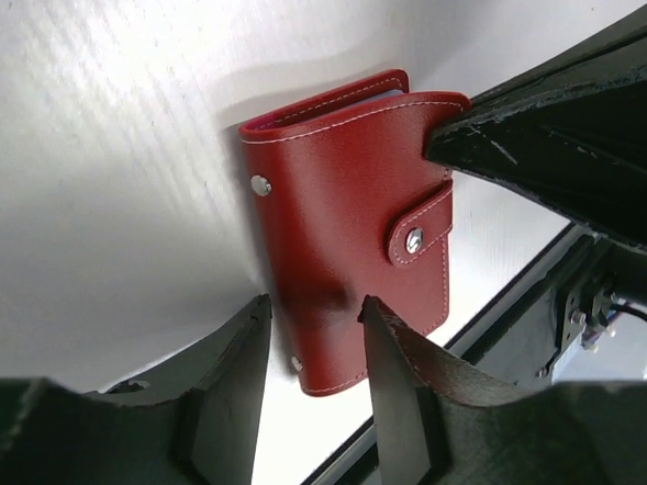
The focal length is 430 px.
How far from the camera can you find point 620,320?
493 mm

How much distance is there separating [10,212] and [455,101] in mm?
131

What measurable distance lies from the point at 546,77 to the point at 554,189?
35 mm

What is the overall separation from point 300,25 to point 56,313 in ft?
0.338

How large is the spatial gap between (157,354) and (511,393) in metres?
0.101

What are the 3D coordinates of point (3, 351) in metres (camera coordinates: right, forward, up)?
(-0.077, 0.101, -0.026)

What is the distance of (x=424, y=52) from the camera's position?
0.164 metres

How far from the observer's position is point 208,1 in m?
0.109

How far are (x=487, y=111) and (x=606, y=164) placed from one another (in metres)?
0.039

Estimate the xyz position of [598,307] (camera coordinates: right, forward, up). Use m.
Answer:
(0.236, 0.367, -0.056)

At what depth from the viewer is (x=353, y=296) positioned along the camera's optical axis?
0.489 feet

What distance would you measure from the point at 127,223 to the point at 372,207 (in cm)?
7.2

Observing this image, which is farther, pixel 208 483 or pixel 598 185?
pixel 598 185

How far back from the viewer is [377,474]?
23.7 cm

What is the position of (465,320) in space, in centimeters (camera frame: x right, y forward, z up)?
(8.3, 25.2, -4.6)

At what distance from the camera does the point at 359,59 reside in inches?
5.72

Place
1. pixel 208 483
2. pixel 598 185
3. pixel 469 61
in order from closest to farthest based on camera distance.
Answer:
1. pixel 208 483
2. pixel 598 185
3. pixel 469 61

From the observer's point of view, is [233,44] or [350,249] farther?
[350,249]

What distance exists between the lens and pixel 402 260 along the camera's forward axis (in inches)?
6.19

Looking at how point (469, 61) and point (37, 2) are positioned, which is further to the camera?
point (469, 61)

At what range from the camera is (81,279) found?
0.354 ft

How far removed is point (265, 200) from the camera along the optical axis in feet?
0.411

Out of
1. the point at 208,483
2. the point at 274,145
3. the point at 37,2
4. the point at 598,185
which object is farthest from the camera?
the point at 598,185
